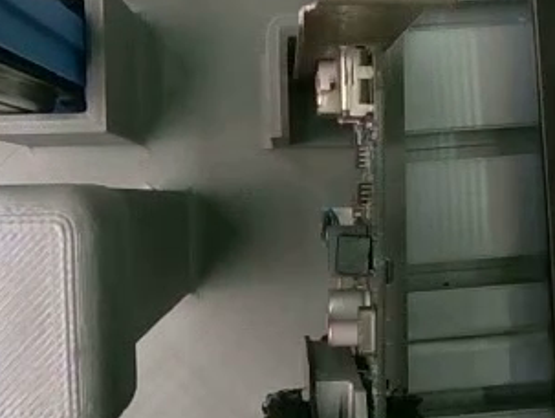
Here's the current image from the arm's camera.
### Give the depth of point (546, 105) relative to the camera. Use a full sentence.
The camera is separated from point (546, 105) by 20.1 cm.

### Has point (185, 224) got more than 40 cm of space between it and the camera?
No

### closer one? point (350, 107) / point (140, 32)
Use a full sentence.
Measured from the camera, the closer of point (350, 107) and point (140, 32) is point (350, 107).

### Range to point (297, 114)? Use a full sentence.
The distance from the camera to point (297, 114) comes out to 19.7 cm.

### distance camera point (508, 202)
Use a full sentence.
The image puts point (508, 202) at a depth of 21.8 cm.

